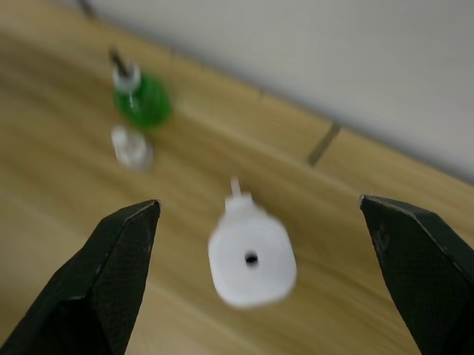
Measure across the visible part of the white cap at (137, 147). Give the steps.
Real size ≈ 3.1 cm
Edges: (114, 147), (151, 147)
Apparent size = 151 − 114 = 37 px
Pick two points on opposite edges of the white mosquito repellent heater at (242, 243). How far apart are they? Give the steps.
Real size ≈ 5.4 cm
Edges: (208, 252), (286, 232)
Apparent size = √((286 − 208)² + (252 − 232)²) = 81 px
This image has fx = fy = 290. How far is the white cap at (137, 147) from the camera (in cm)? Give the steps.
Distance = focal length × real size ÷ apparent size = 290 × 3.1 ÷ 37 = 24.3 cm
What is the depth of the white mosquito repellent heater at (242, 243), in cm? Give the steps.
Distance = focal length × real size ÷ apparent size = 290 × 5.4 ÷ 81 = 19.3 cm
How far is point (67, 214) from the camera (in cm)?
25.1
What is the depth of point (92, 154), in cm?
26.7
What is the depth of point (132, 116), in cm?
25.1
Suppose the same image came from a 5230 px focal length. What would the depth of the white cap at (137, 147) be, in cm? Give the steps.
Distance = focal length × real size ÷ apparent size = 5230 × 3.1 ÷ 37 = 438.2 cm
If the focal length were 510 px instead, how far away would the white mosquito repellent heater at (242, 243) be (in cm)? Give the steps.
Distance = focal length × real size ÷ apparent size = 510 × 5.4 ÷ 81 = 34.0 cm
